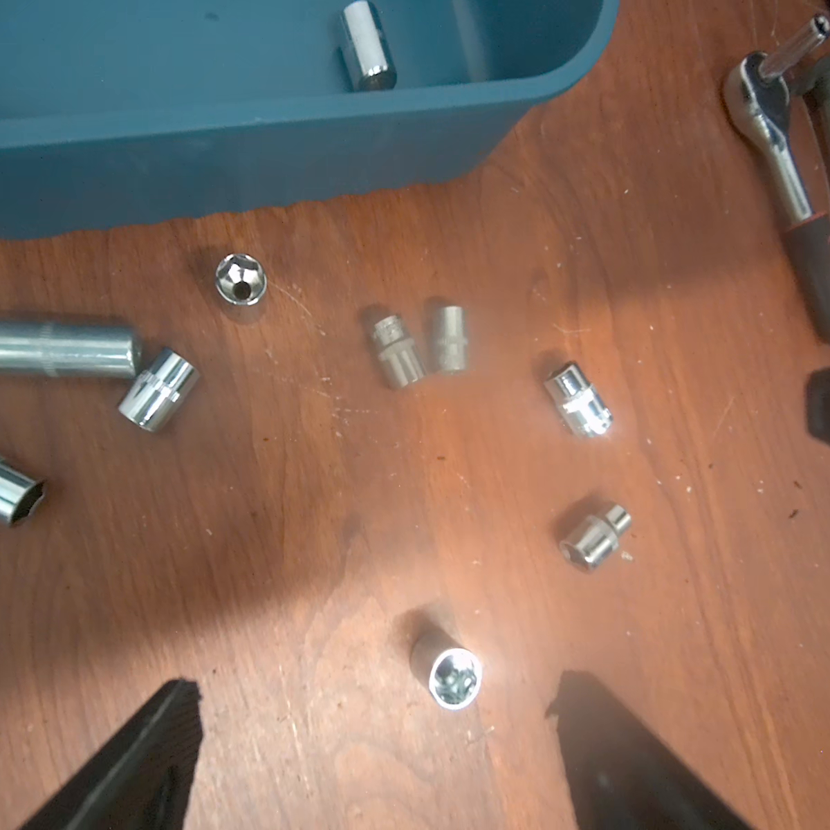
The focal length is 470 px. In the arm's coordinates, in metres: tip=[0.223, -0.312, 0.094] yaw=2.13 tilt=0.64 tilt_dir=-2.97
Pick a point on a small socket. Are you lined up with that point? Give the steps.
Small socket: pixel (395, 344)
Spot straight below the gripper: (325, 591)
Offset right in the image ≈ 0.024 m
Offset up in the image ≈ 0.087 m
Image right, in the arm's axes = (cos(yaw), sin(yaw)) = (cos(2.13), sin(2.13)) = (-0.531, 0.848)
Image up, in the arm's axes = (-sin(yaw), cos(yaw)) = (-0.848, -0.531)
Move = offset right × image right + offset up × image up = 0.024 × (-0.531, 0.848) + 0.087 × (-0.848, -0.531) = (-0.087, -0.026) m
Target = tip + move = (0.223, -0.312) + (-0.087, -0.026) = (0.136, -0.338) m
Distance to move = √((-0.087)² + (-0.026)²) = 0.091 m
Lined up (within 0.02 m)? 0.091 ≥ 0.02, so no
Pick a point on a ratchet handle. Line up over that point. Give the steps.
Ratchet handle: pixel (815, 249)
Spot straight below the gripper: (325, 591)
Offset right in the image ≈ 0.250 m
Offset up in the image ≈ 0.149 m
Image right, in the arm's axes = (cos(yaw), sin(yaw)) = (cos(2.13), sin(2.13)) = (-0.531, 0.848)
Image up, in the arm's axes = (-sin(yaw), cos(yaw)) = (-0.848, -0.531)
Move = offset right × image right + offset up × image up = 0.250 × (-0.531, 0.848) + 0.149 × (-0.848, -0.531) = (-0.259, 0.133) m
Target = tip + move = (0.223, -0.312) + (-0.259, 0.133) = (-0.036, -0.179) m
Distance to move = √((-0.259)² + 0.133²) = 0.291 m
Lined up to begin with (within 0.02 m)? 0.291 ≥ 0.02, so no
